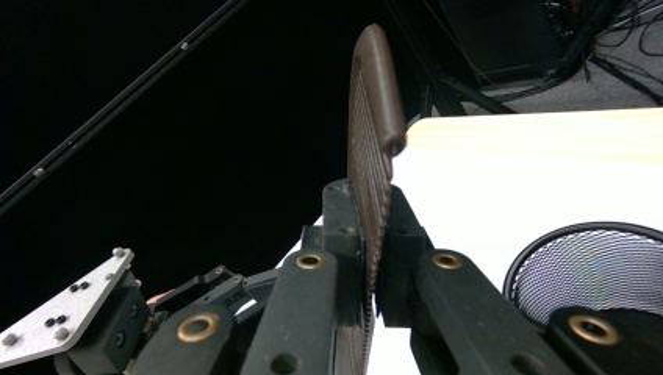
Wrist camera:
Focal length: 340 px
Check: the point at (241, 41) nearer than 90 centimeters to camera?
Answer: no
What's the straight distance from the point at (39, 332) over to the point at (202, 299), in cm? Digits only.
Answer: 8.4
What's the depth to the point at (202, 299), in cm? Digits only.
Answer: 23.0
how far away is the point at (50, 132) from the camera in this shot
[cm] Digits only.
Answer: 92.0
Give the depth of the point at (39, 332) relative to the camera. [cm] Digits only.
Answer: 17.7
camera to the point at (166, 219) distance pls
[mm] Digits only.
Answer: 1094
